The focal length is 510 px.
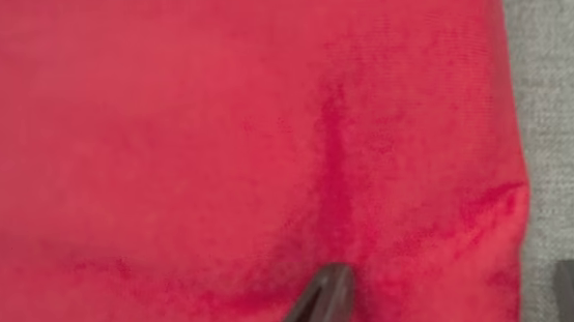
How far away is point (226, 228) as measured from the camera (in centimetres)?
10.8

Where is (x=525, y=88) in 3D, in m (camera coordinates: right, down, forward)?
(0.049, -0.016, 0.102)

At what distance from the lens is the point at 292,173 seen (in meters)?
0.106

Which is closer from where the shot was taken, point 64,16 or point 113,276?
point 113,276

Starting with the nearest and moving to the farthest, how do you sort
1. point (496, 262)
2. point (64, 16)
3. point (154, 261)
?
point (496, 262), point (154, 261), point (64, 16)

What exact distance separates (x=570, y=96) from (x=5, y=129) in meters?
0.124

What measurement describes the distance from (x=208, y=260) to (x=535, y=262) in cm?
6.5

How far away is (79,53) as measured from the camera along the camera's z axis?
0.132 m

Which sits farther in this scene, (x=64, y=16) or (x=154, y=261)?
(x=64, y=16)

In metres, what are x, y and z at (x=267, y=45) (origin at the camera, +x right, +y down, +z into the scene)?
(-0.003, -0.024, 0.115)

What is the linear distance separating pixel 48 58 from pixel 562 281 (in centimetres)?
12.1

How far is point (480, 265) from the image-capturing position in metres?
0.090

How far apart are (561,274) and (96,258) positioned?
3.74 inches

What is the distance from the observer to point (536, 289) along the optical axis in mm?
88

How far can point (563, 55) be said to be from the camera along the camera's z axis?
0.102 m

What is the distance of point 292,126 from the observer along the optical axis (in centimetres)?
10.9

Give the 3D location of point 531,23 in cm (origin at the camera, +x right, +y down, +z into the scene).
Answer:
(5.2, -3.1, 10.8)

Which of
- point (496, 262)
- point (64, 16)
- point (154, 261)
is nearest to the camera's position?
point (496, 262)

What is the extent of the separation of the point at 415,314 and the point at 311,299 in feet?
0.065

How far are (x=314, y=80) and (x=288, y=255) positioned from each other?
0.036 metres

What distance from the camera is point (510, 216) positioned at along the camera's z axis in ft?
0.297

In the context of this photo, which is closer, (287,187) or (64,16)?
(287,187)

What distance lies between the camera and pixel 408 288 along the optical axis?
0.311 feet
